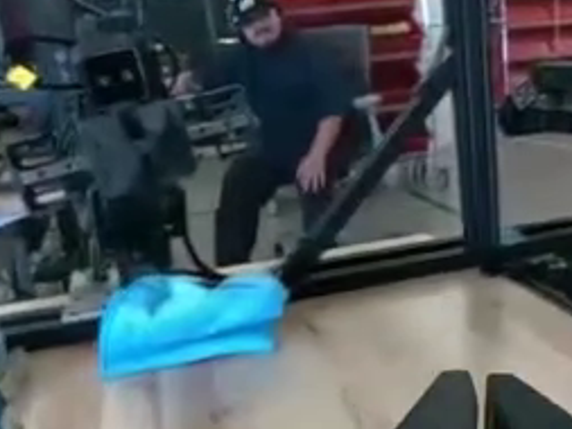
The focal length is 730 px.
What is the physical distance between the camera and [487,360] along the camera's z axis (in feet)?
1.912

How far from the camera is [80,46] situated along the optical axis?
0.632m

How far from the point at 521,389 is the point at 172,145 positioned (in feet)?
1.750

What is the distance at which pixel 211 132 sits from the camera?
62.9 cm

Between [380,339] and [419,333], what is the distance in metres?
0.036

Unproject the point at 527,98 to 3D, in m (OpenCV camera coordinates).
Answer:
(0.323, -0.156, 0.954)

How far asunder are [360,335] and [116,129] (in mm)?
277

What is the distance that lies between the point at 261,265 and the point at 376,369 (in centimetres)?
32.3

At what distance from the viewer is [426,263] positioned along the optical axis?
82.0 cm

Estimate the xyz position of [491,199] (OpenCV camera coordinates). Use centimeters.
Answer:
(23.1, -1.7, 80.1)

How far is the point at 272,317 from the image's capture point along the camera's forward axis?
2.230 feet

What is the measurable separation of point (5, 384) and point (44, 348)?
0.470m

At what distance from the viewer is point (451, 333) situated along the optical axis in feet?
2.126

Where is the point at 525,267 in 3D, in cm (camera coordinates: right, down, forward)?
(28.2, 6.2, 82.8)

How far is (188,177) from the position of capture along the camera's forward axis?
24.72 inches

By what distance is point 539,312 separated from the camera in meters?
0.667

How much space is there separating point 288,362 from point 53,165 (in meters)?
0.245

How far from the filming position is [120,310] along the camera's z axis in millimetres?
662
